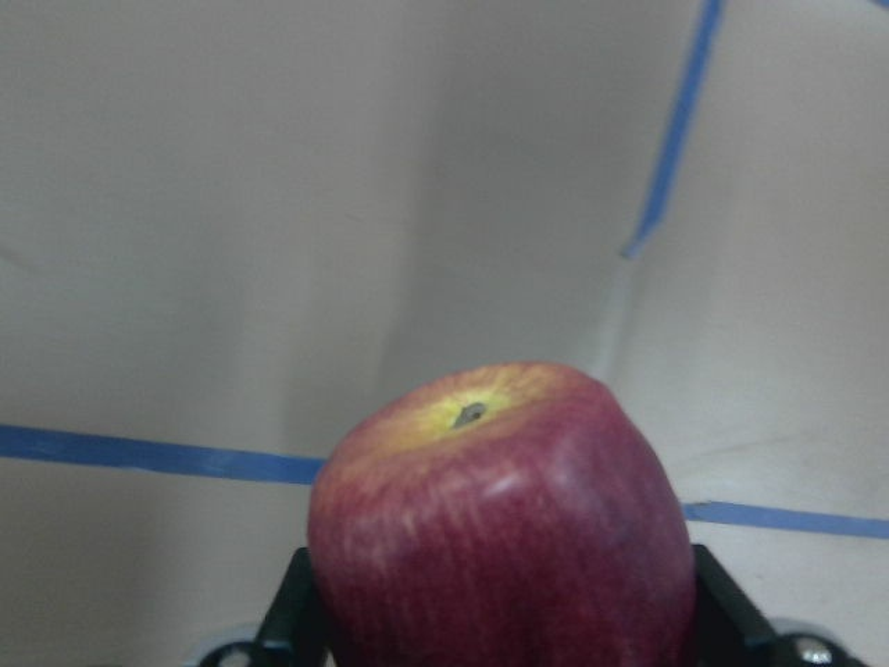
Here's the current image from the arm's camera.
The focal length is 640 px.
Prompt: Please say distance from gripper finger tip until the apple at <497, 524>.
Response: 5.2 cm

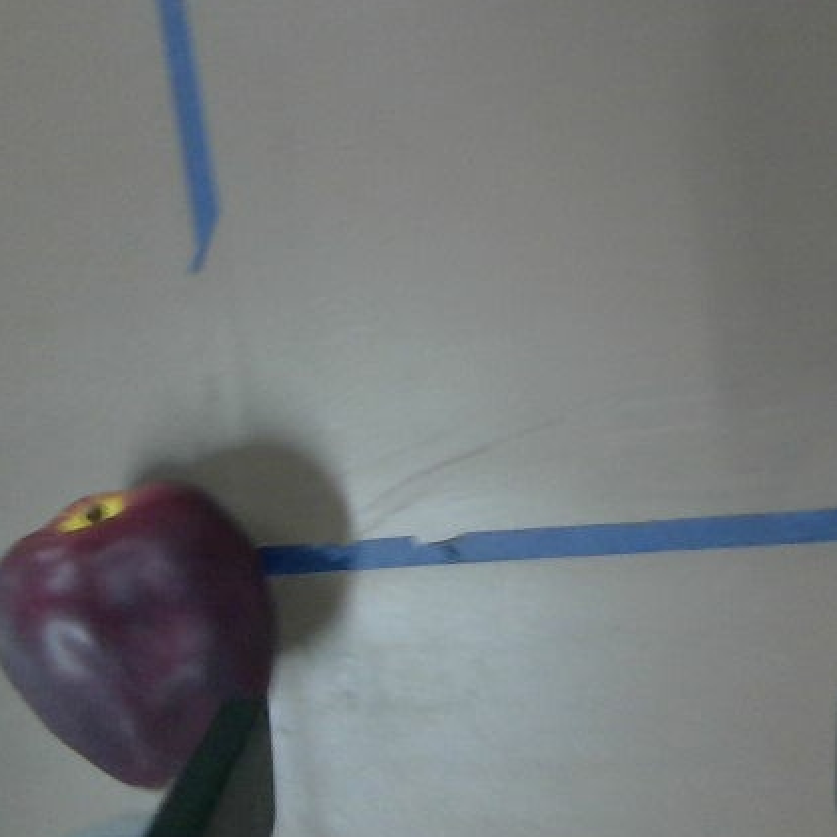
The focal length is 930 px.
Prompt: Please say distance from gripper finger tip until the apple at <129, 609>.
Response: 15.8 cm

